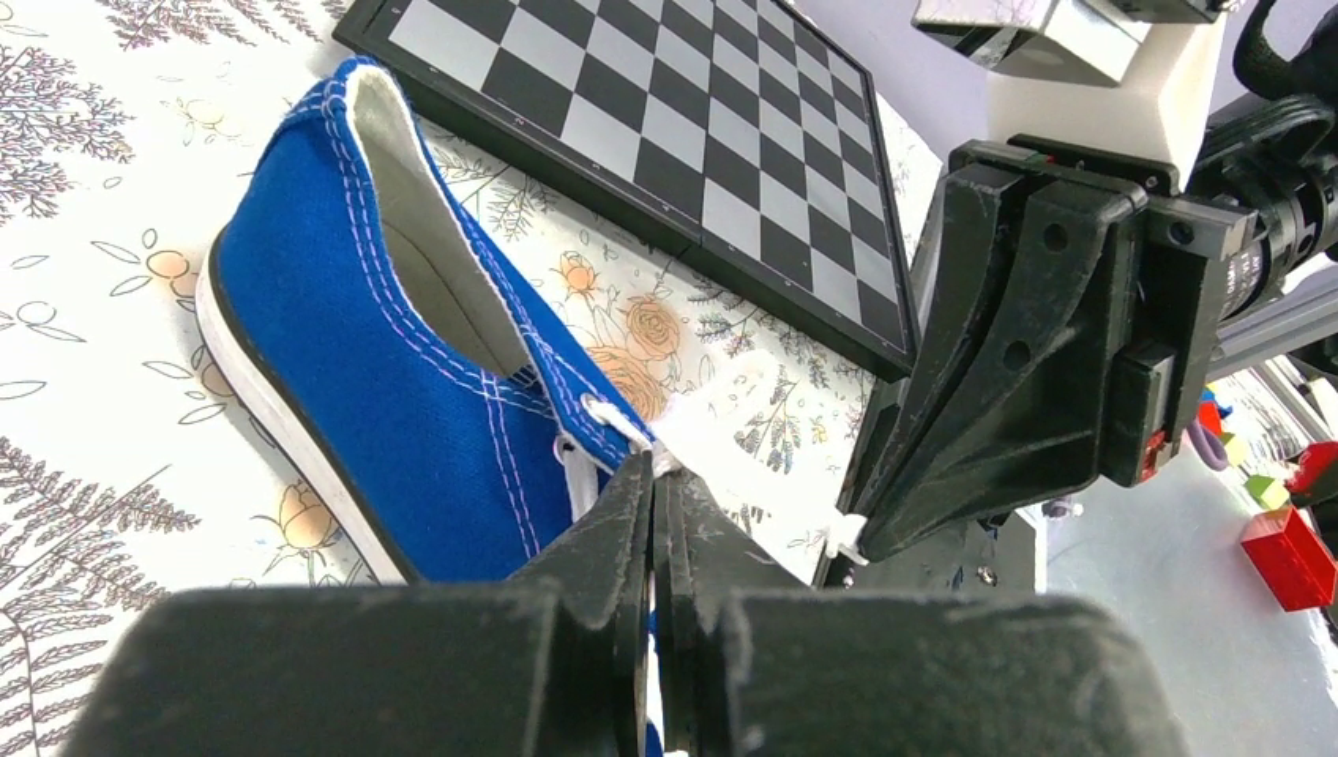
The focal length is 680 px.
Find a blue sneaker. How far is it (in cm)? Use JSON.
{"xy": [429, 395], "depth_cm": 15.3}
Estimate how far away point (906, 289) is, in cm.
40.5
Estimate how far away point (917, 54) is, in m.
0.596
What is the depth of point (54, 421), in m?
0.155
